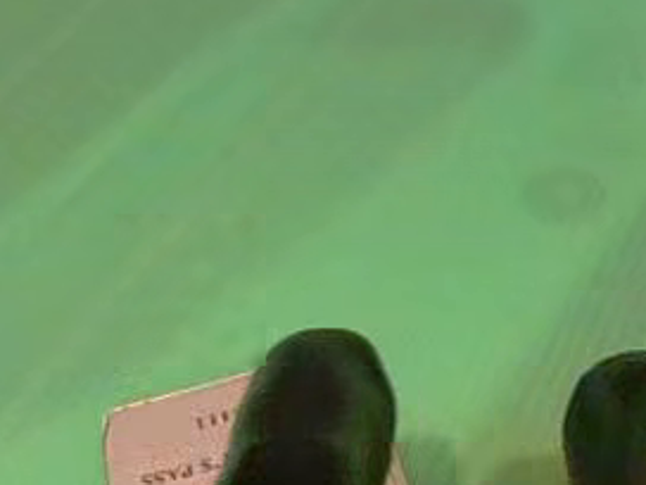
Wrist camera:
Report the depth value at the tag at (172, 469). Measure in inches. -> 6.5 in
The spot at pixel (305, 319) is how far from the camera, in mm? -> 185 mm
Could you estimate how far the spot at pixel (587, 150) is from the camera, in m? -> 0.202 m
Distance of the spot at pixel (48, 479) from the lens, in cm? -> 17.1 cm
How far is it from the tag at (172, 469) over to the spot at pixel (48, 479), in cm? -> 2.3 cm
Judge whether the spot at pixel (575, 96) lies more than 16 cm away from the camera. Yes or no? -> yes
